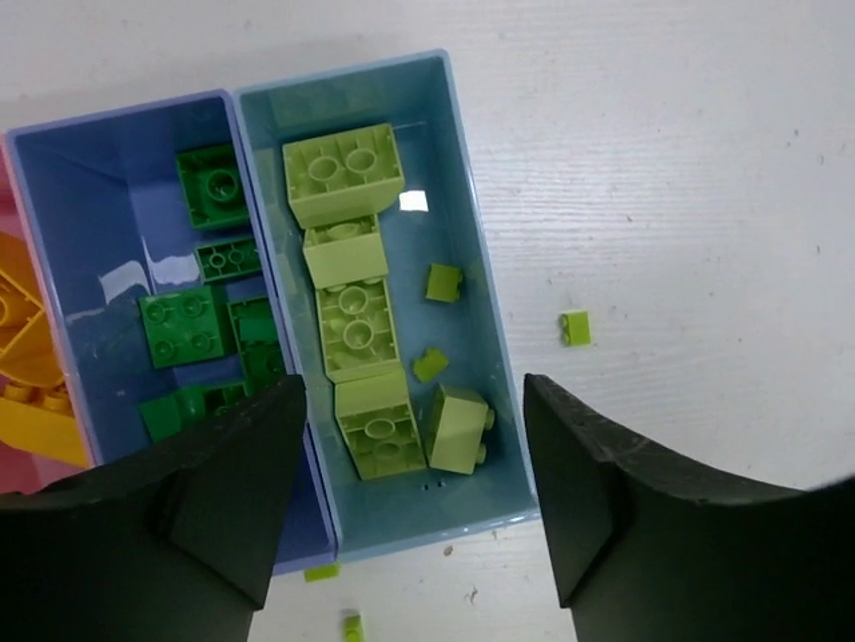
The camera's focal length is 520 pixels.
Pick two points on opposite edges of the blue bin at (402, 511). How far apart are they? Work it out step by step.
Physical span ≈ 16.4 cm
Opposite edges: (338, 71), (434, 540)
Span in the image = √((434 − 338)² + (540 − 71)²) = 479 px
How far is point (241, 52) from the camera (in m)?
0.239
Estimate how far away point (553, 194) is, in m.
0.252
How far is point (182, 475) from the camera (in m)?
0.079
